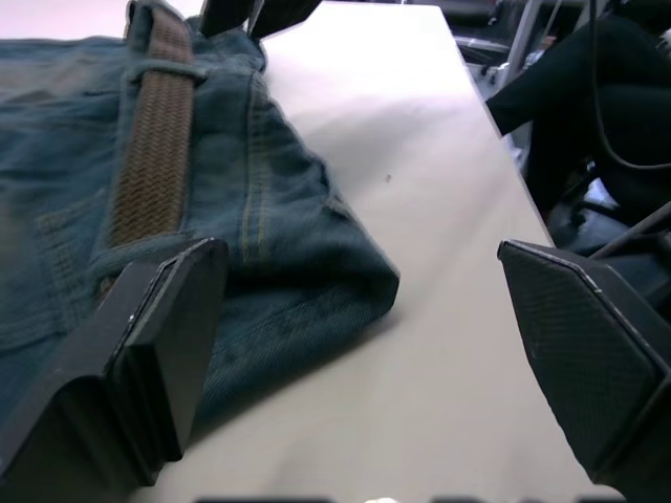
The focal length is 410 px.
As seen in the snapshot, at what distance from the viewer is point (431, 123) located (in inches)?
13.47

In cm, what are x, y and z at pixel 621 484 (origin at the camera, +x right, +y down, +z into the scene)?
(4.6, 3.7, 6.4)

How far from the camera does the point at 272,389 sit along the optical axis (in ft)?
0.521

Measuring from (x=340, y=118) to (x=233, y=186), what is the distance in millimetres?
142

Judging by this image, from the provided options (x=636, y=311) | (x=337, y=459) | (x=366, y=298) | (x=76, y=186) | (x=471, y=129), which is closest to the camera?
(x=636, y=311)

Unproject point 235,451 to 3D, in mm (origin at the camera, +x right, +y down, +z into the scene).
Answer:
(-34, 70, 143)

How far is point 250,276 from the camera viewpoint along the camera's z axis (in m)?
0.183

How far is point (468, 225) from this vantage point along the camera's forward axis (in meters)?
0.242

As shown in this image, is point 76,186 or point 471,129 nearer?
point 76,186

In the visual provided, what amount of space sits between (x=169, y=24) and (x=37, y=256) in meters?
0.234

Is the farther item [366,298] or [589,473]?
[366,298]

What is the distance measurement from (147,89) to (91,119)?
64mm

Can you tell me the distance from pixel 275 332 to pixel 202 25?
232 millimetres

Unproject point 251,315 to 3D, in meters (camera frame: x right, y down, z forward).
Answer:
(-0.035, 0.027, 0.173)

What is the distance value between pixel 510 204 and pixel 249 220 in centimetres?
16.5

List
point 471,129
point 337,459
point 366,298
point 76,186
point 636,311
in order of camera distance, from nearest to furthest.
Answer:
point 636,311 < point 337,459 < point 366,298 < point 76,186 < point 471,129

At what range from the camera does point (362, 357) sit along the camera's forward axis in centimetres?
17.0

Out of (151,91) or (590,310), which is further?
(151,91)

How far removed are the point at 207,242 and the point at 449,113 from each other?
322mm

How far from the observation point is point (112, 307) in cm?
6.4

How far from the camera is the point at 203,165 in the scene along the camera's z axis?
0.807 ft

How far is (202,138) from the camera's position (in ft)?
0.865

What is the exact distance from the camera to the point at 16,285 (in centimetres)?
18.7
